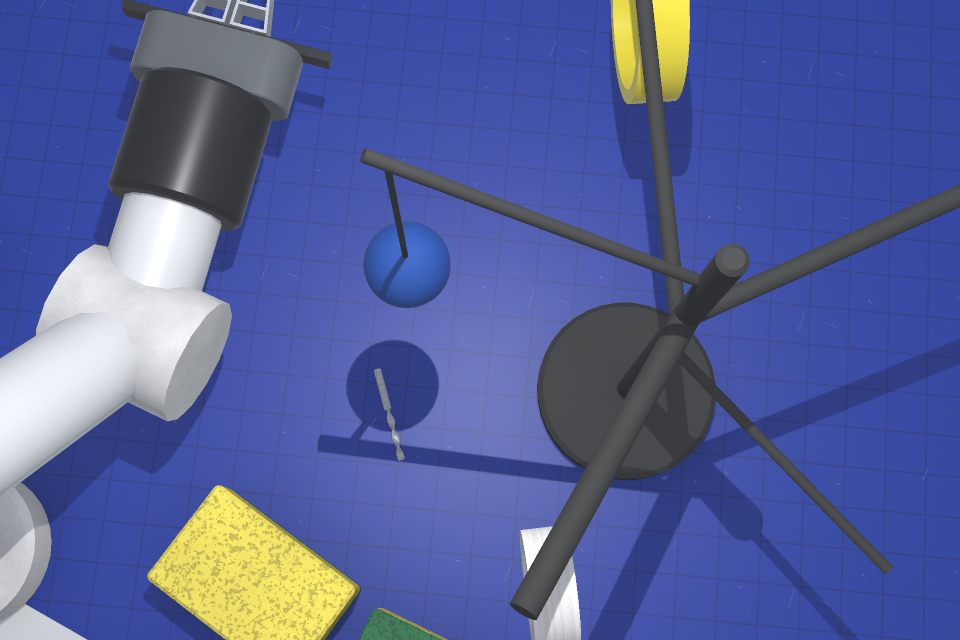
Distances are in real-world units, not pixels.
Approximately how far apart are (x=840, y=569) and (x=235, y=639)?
1.160ft

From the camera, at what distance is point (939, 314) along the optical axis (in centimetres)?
74.2

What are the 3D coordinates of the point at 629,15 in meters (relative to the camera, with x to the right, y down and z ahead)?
(0.081, -0.165, 0.648)

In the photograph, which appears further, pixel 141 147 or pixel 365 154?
pixel 141 147

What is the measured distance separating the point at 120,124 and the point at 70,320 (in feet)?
0.676

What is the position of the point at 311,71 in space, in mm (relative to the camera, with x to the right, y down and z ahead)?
(-109, -161, 773)

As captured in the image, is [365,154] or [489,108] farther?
[489,108]

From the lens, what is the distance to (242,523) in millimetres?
674

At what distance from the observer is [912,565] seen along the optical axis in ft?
2.327

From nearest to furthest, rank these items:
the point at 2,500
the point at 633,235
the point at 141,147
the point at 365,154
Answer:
the point at 365,154, the point at 141,147, the point at 2,500, the point at 633,235

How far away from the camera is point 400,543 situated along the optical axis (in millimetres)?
710

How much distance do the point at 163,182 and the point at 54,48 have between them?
0.220m

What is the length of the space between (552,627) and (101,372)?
259 mm

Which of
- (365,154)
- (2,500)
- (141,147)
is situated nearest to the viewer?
(365,154)

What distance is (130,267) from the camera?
2.038ft

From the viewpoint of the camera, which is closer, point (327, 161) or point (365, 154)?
point (365, 154)

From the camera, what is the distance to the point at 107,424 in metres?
0.724

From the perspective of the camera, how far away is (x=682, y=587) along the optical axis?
0.706 metres

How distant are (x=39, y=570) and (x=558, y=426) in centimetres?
31.2

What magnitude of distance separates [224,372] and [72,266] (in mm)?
139

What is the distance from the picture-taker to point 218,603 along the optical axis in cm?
66.4

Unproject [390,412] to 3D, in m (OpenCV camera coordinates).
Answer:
(-0.054, 0.056, 0.725)

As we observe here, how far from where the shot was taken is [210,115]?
24.73 inches
